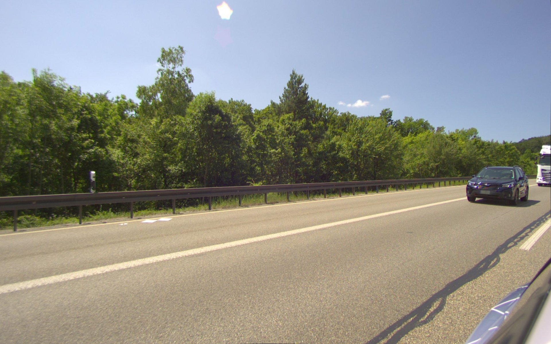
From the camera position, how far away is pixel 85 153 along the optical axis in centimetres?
1525

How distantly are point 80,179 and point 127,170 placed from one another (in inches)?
124

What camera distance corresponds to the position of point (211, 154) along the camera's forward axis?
2119 cm

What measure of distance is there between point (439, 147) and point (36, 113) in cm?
4226

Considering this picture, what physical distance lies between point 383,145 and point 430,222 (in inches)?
835

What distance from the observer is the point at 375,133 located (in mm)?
29187

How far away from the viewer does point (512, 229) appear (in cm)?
714

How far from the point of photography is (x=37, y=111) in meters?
11.7

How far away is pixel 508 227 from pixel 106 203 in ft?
35.6

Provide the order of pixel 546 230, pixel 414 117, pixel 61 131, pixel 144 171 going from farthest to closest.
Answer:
1. pixel 414 117
2. pixel 144 171
3. pixel 61 131
4. pixel 546 230

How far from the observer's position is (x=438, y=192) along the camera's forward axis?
17.8m

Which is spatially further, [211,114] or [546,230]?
[211,114]

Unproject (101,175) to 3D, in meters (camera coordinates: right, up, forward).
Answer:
(-9.43, -0.33, 15.80)

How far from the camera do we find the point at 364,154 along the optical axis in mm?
27196

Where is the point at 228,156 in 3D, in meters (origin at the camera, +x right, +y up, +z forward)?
(-3.20, 0.89, 20.78)

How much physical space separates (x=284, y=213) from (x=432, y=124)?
73082 millimetres

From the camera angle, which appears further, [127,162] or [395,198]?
[127,162]

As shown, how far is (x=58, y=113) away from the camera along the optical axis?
12.5 metres

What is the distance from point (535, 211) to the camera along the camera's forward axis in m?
10.3

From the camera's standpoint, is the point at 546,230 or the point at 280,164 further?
the point at 280,164

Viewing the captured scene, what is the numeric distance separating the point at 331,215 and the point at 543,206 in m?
9.76

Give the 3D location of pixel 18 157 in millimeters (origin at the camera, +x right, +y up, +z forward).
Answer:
(-11004, 472, 12366)

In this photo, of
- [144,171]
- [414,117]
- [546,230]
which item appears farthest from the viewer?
[414,117]
